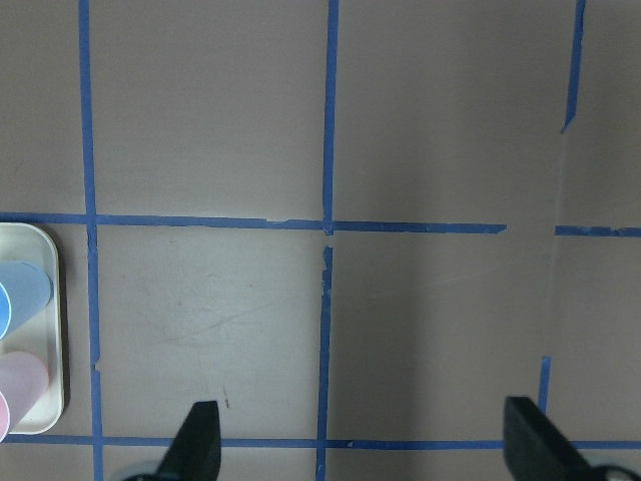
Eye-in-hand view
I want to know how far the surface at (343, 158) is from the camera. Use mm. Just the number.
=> 472
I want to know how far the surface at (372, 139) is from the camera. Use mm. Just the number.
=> 470
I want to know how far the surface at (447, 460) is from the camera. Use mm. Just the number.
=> 517
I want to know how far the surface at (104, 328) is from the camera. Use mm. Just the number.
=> 487
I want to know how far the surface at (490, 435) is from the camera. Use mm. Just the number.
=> 515
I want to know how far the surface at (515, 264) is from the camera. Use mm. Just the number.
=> 490
